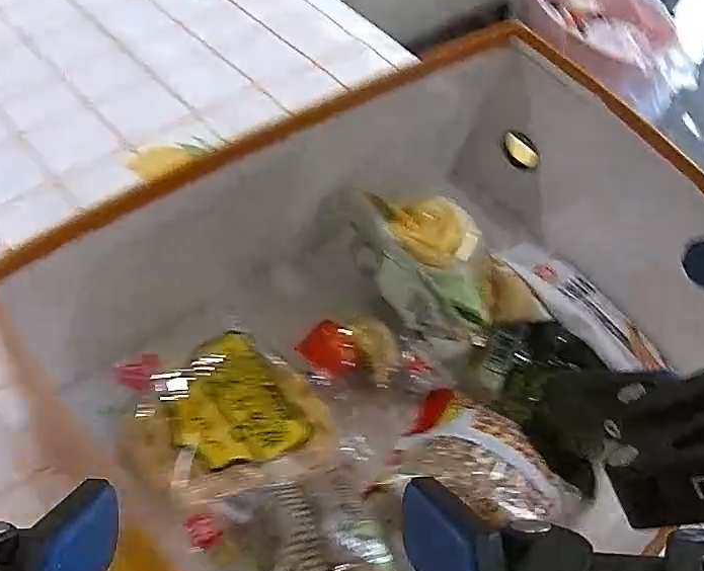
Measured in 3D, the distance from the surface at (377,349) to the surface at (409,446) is 5.1 cm.
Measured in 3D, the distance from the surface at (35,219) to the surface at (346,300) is 17.3 cm.
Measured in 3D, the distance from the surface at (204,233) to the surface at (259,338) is 6.2 cm.
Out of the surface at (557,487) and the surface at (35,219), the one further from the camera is the surface at (35,219).
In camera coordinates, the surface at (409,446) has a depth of 31.2 cm.
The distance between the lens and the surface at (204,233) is 30.4 cm.
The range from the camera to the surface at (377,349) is 34.3 cm.
